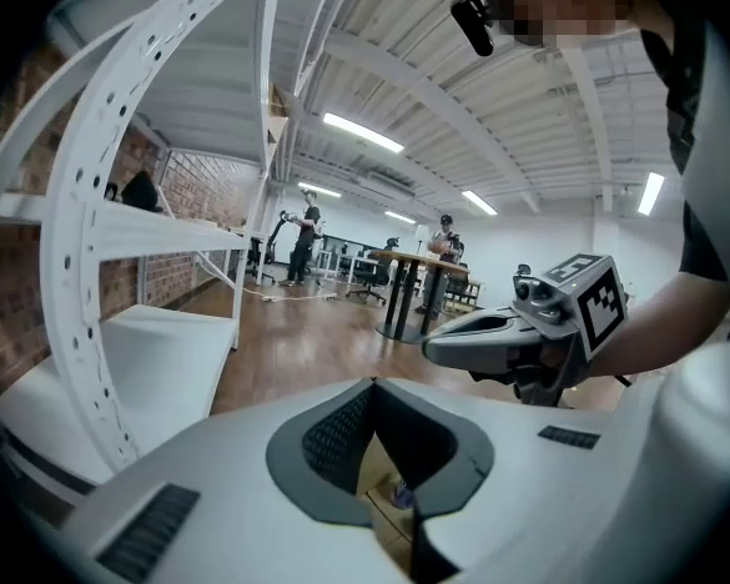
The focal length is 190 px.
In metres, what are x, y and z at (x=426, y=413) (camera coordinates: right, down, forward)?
(0.022, 0.046, 0.062)

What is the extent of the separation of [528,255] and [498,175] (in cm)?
195.4

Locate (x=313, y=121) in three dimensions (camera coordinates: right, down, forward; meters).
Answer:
(-0.929, -2.893, 2.476)

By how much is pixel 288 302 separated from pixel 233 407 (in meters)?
1.64

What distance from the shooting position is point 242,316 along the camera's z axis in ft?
4.69

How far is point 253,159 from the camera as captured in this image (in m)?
0.74

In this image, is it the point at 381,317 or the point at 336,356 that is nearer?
the point at 336,356

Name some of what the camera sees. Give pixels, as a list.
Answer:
- blue cap [404,494]

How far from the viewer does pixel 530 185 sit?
2676 millimetres

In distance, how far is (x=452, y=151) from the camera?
8.804ft

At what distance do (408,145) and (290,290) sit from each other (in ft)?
10.91

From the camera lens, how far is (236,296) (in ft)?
2.99

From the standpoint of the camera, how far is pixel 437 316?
2.98 metres

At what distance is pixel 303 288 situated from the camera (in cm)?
306.7

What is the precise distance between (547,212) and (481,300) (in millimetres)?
2705

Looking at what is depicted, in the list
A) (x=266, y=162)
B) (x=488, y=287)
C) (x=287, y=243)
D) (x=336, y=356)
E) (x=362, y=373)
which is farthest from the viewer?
(x=287, y=243)

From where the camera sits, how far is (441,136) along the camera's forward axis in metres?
2.40
